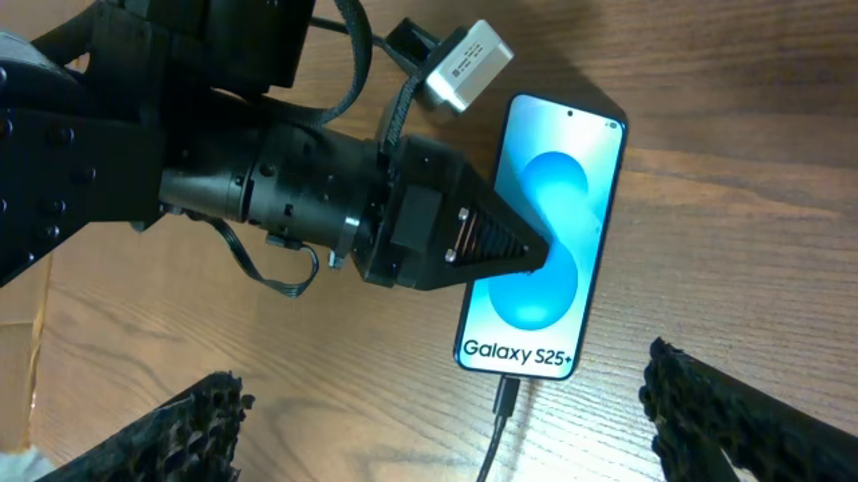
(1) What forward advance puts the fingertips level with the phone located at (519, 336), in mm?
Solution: Roughly 134 mm
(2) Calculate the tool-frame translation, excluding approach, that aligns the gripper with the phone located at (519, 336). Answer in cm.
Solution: 5 cm right; 8 cm down
